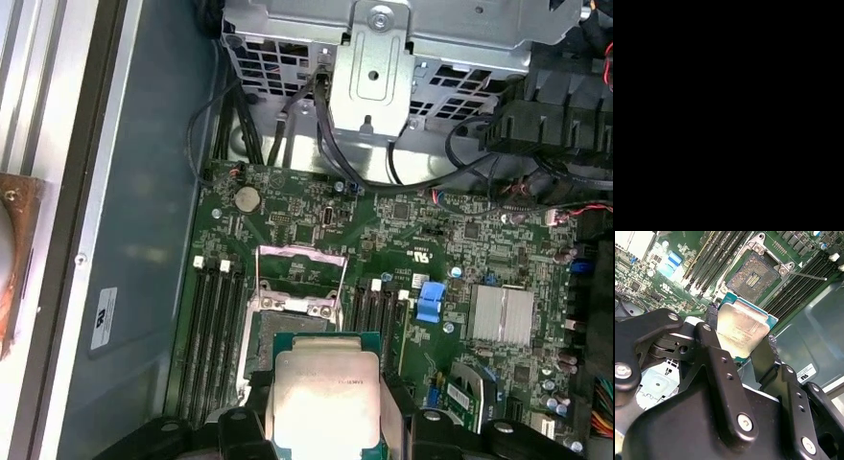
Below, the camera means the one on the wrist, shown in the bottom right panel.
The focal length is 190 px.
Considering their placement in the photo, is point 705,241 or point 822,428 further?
point 705,241

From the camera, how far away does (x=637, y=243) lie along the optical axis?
0.23 metres

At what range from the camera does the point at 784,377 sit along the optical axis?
4.41 inches

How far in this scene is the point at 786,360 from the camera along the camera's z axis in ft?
0.87

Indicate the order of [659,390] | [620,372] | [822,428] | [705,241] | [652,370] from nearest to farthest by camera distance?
[620,372], [822,428], [705,241], [652,370], [659,390]

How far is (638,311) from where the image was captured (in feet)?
1.02

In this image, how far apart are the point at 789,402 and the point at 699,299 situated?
23.3 cm

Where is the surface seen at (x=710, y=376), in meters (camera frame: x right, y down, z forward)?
(-0.008, 0.013, 0.078)

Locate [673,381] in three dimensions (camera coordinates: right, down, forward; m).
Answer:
(-0.082, 0.053, 0.275)

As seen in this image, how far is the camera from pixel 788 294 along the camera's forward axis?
0.28 meters

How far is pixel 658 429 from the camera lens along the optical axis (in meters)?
0.05

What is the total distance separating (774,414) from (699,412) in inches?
1.42

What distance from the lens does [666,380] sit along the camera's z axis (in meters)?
0.27

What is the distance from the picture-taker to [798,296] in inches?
11.05

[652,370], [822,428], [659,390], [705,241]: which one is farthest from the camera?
[659,390]

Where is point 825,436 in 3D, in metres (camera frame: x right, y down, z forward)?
(0.048, 0.045, 0.095)

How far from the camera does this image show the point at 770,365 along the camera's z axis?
0.13 metres

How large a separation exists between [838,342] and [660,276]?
0.24 metres

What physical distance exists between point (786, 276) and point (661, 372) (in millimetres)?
220

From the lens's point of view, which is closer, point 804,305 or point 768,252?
point 768,252

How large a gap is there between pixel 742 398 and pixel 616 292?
0.29 metres

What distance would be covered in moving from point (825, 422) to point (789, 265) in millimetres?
221

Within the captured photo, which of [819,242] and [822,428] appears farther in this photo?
[819,242]
